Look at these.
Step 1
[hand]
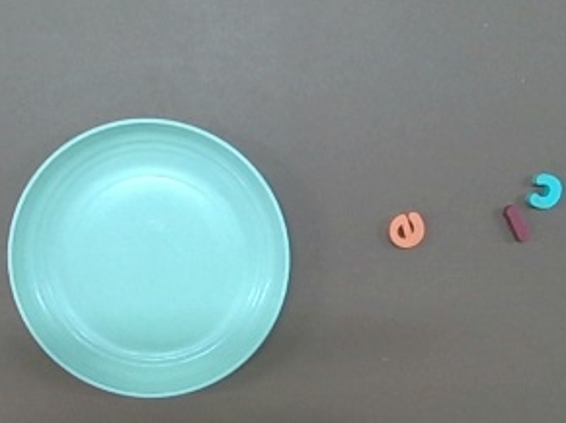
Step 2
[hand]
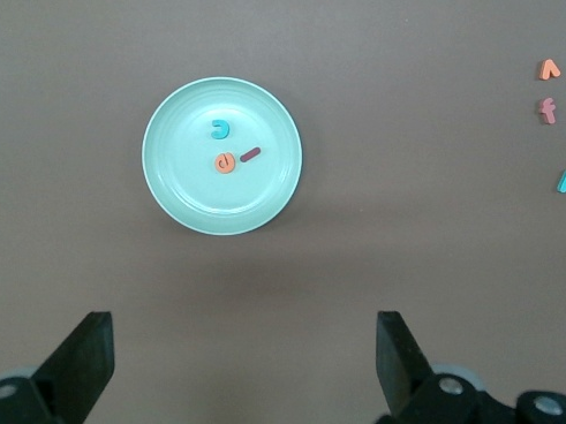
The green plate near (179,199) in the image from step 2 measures 0.199 meters across.
